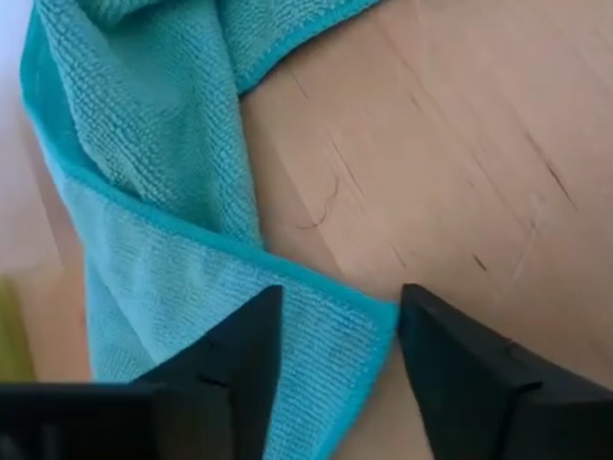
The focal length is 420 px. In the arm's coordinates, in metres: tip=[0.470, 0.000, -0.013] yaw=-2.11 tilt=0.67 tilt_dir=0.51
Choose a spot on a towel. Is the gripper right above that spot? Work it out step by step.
Towel: at (340, 325)
Spot straight below the gripper: (344, 306)
Offset right in the picture ~ 0.005 m
Offset up in the picture ~ -0.002 m
Picture right, in the arm's axes = (cos(yaw), sin(yaw)) = (cos(-2.11), sin(-2.11)) = (-0.513, -0.858)
Picture up, in the arm's axes = (-sin(yaw), cos(yaw)) = (0.858, -0.513)
Move = offset right * picture right + offset up * picture up = 0.005 * (-0.513, -0.858) + (-0.002) * (0.858, -0.513) = (-0.004, -0.003) m
New position = tip + move = (0.470, 0.000) + (-0.004, -0.003) = (0.466, -0.003) m
Distance to move = sqrt((-0.004)**2 + (-0.003)**2) = 0.005 m
Lined up (within 0.02 m)? 0.005 < 0.02, so yes
